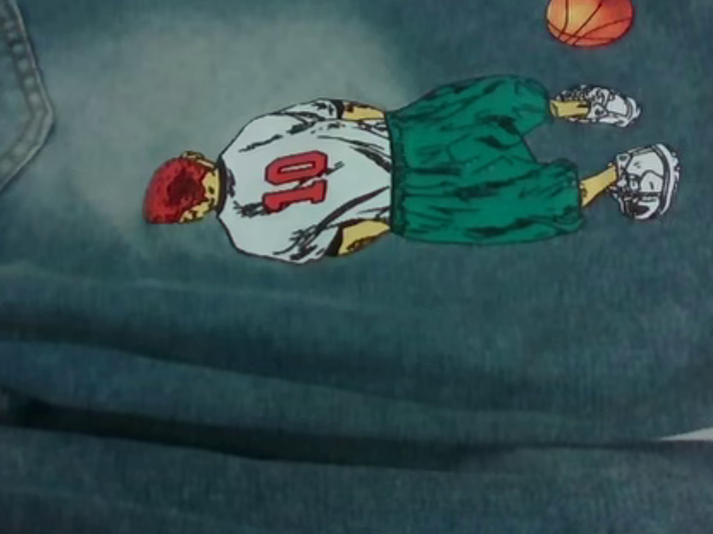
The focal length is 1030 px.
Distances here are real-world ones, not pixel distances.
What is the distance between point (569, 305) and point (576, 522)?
63 mm

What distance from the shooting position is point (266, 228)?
13.02 inches

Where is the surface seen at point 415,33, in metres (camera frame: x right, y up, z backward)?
(0.021, 0.081, -0.357)

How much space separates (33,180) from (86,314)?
2.65 inches

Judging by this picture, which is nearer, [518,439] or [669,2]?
[518,439]

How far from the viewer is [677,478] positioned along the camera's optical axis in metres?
0.271

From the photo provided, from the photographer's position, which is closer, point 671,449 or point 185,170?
point 671,449

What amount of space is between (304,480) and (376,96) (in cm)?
13.8

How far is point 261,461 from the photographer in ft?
0.907

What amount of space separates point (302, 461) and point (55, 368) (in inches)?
3.04

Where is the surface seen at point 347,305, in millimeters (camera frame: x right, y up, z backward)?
(-3, -11, -308)

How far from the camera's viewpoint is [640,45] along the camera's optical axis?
33.8 centimetres

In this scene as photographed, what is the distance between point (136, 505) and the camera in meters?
0.281

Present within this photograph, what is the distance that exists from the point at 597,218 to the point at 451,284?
0.048m

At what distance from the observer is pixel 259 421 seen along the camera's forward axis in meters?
0.284

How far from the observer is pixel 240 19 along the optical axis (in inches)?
14.72

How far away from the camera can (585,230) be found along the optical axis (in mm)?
310

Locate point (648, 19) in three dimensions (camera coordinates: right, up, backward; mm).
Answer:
(96, 82, -342)

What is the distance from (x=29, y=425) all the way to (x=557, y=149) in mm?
178

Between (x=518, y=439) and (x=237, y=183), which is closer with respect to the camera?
(x=518, y=439)

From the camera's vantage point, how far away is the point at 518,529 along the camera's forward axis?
0.872 feet
